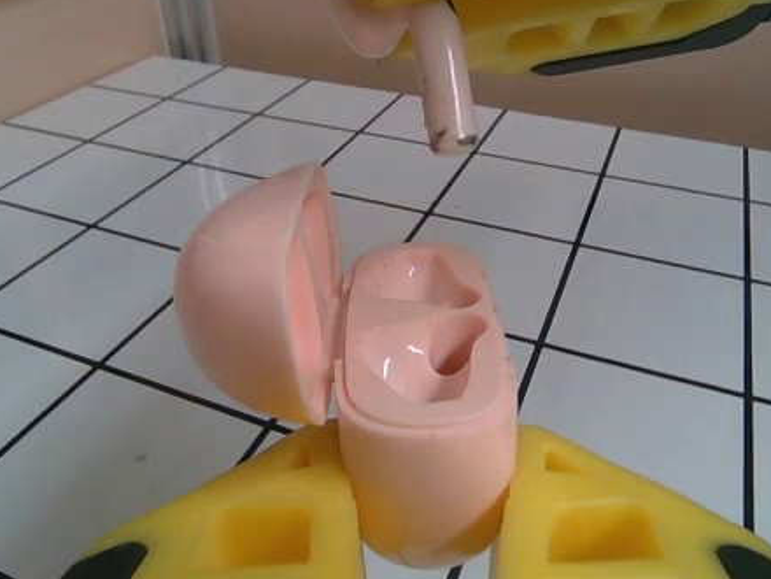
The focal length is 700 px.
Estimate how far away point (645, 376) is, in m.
0.34
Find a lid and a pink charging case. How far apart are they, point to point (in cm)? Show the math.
Lid: at (258, 279), depth ≈ 6.9 cm
Pink charging case: at (405, 335), depth ≈ 8.6 cm
Offset across the image ≈ 1.7 cm
Depth offset = 8.6 − 6.9 = 1.7 cm
Total distance = √(offset across the image² + depth offset²) = √(1.7² + 1.7²) = 2.4 cm
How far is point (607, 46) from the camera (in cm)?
11.4
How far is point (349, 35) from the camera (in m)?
0.09
